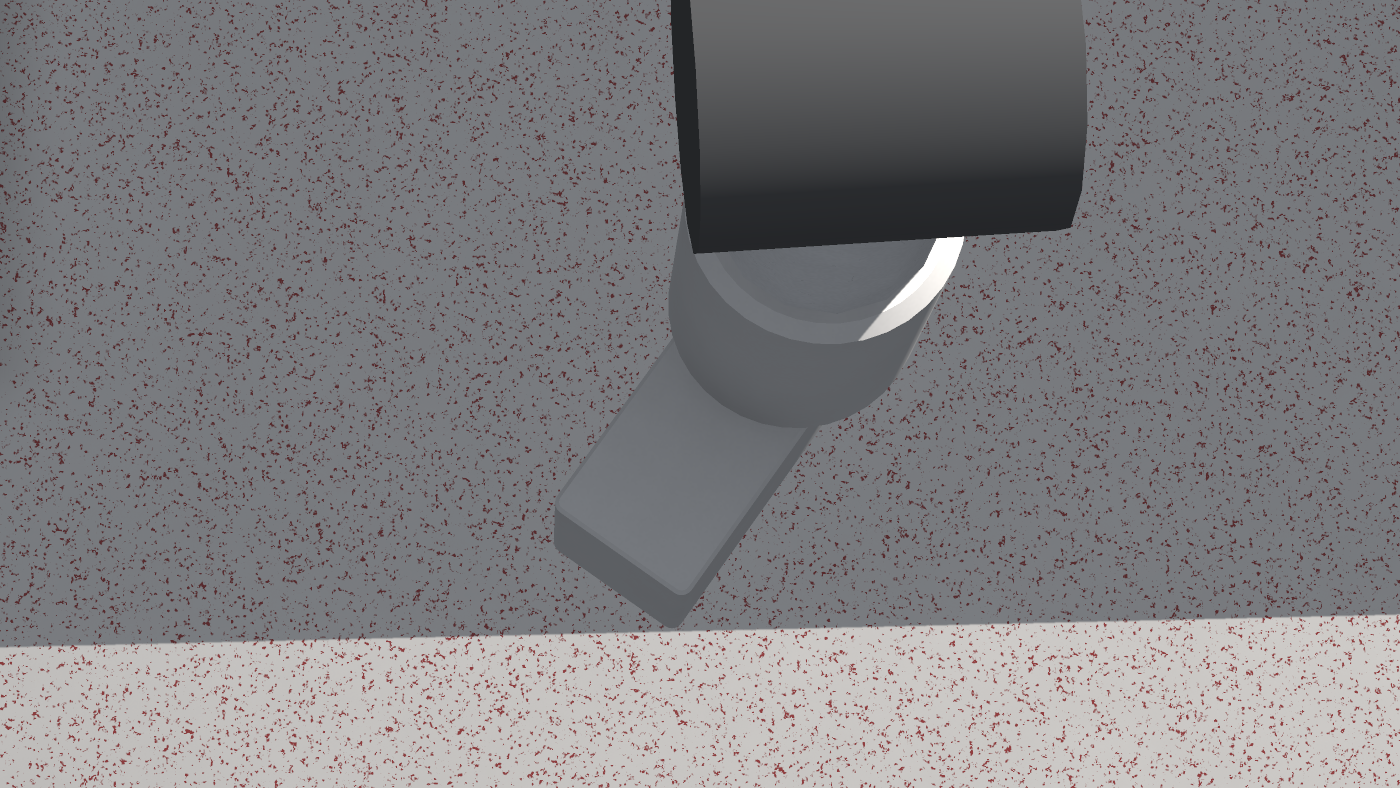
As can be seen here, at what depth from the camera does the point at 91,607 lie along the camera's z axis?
5.158 feet

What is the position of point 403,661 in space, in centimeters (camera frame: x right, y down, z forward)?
(-15.5, 14.0, 157.5)

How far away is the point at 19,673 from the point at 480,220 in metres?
0.340

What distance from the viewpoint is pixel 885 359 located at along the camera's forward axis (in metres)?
0.563

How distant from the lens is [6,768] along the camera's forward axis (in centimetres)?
155.4

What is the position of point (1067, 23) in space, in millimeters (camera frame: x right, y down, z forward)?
(54, -55, 445)

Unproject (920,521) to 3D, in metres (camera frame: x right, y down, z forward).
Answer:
(0.117, 0.068, 1.603)

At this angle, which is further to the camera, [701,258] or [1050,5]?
[701,258]

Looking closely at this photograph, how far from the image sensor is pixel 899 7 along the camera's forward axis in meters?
0.445

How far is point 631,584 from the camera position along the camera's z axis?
2.040ft

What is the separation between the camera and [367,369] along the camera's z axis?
1604 millimetres

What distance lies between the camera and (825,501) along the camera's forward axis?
5.258 ft

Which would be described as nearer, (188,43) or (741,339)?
(741,339)

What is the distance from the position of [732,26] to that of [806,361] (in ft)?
0.384

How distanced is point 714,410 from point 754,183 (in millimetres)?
161

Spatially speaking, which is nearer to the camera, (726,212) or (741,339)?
(726,212)

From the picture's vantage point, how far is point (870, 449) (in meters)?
1.609

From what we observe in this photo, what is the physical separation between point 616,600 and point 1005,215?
113.8 cm

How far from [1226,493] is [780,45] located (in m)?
1.207

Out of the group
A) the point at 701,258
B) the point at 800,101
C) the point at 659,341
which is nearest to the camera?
the point at 800,101

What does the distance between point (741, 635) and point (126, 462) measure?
0.337 meters

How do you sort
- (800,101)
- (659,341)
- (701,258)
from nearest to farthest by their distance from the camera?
(800,101) < (701,258) < (659,341)

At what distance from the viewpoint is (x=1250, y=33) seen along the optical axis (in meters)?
1.666
